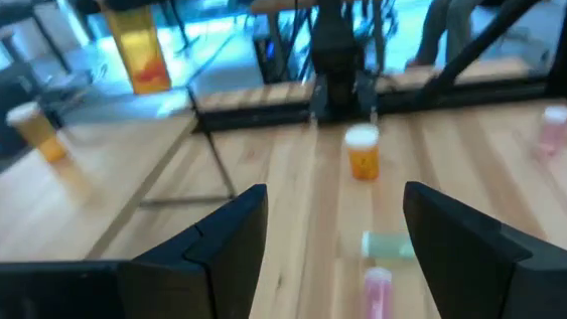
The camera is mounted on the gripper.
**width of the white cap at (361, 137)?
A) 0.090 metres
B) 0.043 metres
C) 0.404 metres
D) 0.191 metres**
B) 0.043 metres

